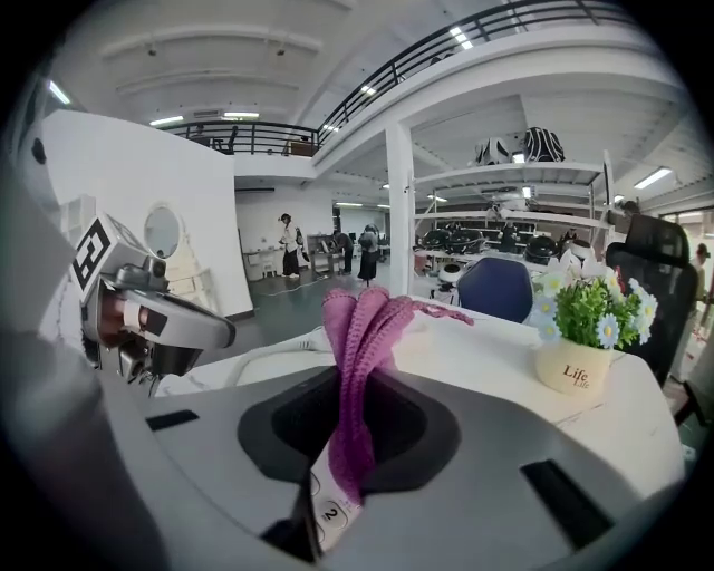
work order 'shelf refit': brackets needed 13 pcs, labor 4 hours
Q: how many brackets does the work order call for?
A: 13 pcs
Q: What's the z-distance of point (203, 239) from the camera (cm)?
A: 151 centimeters
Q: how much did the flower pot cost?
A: can't tell from the photo
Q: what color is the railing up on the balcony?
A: black
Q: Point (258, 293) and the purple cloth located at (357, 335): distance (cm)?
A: 352 centimeters
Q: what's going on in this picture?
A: a gripper is holding something purple and knitted-looking over a white table with a potted plant on it, in a big workshop with people in the background.
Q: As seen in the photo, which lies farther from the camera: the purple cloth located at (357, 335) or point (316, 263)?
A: point (316, 263)
